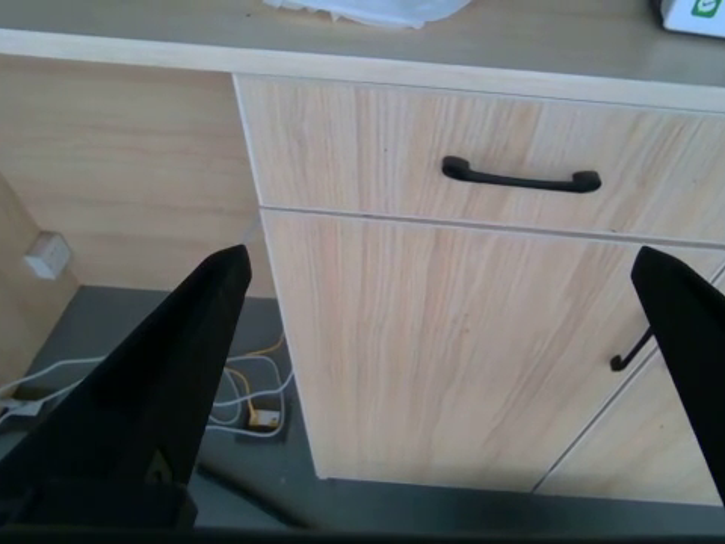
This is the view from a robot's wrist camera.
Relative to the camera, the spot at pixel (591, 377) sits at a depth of 0.63 metres.
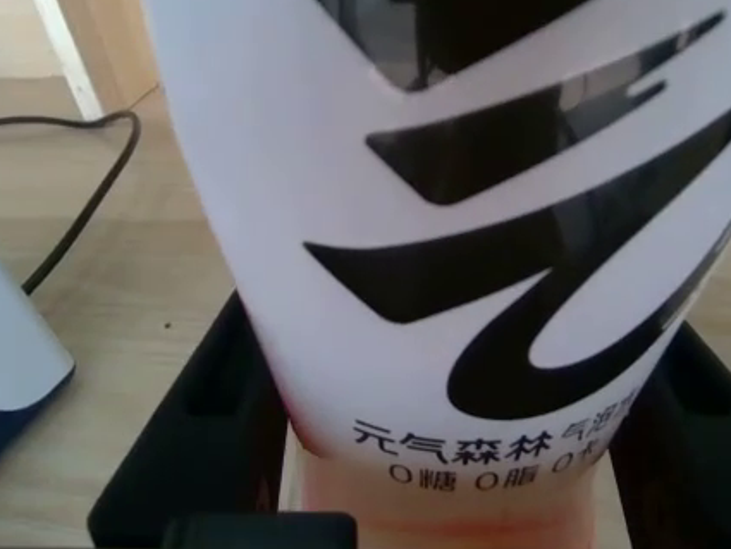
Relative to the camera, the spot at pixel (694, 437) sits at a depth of 0.07 metres.
